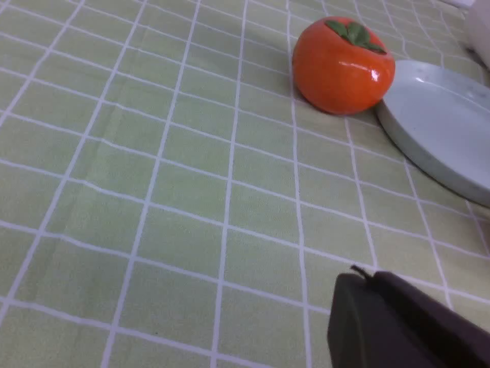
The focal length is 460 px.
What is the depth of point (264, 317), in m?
0.226
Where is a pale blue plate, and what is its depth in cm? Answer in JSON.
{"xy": [449, 127], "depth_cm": 41.3}
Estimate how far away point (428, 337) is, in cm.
8.8
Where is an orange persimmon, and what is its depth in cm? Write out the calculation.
Position in the image: (342, 64)
Opposite edges: (300, 35), (380, 98)
Size in the image = √((380 - 300)² + (98 - 35)²) = 102 px
Real size ≈ 7.9 cm
Depth = focal length × real size / size in the image = 460 × 7.9 / 102 = 35.6 cm
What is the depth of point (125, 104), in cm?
30.9
